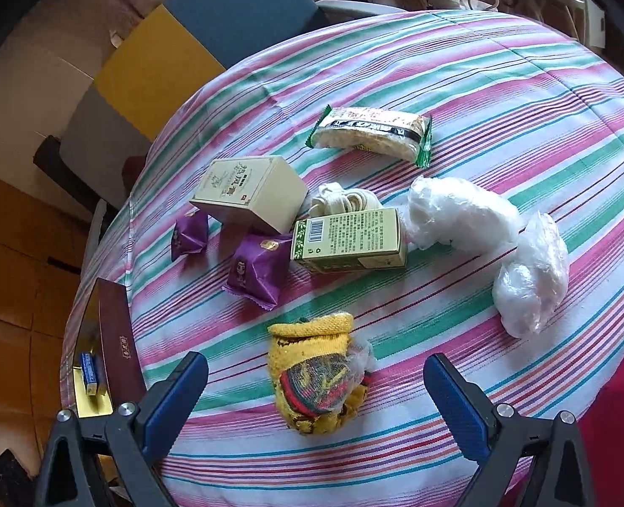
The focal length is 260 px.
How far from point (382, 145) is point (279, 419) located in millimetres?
222

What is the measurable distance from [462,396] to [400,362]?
73 mm

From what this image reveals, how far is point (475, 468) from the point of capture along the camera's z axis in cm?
8.9

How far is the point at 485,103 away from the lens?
0.583 feet

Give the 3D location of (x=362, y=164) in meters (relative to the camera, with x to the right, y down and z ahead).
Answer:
(0.044, -0.079, 0.215)

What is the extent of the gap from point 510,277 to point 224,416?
0.758 feet

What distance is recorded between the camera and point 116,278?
381mm

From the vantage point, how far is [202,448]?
0.573 feet

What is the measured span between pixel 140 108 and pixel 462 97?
953 mm

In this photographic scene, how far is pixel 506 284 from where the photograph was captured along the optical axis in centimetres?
10.7

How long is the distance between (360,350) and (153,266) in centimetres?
30.9

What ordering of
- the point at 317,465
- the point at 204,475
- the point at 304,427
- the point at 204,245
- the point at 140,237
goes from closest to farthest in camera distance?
1. the point at 304,427
2. the point at 317,465
3. the point at 204,475
4. the point at 204,245
5. the point at 140,237

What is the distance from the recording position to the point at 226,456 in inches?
6.39

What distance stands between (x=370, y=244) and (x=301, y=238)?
4.8 cm

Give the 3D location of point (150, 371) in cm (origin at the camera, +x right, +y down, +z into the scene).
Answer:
(-19.6, 13.6, 24.3)

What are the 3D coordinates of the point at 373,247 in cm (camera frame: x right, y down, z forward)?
(3.5, -0.4, 14.6)

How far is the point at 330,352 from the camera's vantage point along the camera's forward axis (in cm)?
12.3

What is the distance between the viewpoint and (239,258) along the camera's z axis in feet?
0.62

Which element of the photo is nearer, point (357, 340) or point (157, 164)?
point (357, 340)

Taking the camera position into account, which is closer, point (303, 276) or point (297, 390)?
point (297, 390)

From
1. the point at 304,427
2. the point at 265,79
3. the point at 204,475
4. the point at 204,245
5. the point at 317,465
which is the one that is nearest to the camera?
the point at 304,427

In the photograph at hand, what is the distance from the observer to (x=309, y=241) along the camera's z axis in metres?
0.17

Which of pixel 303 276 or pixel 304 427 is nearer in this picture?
pixel 304 427
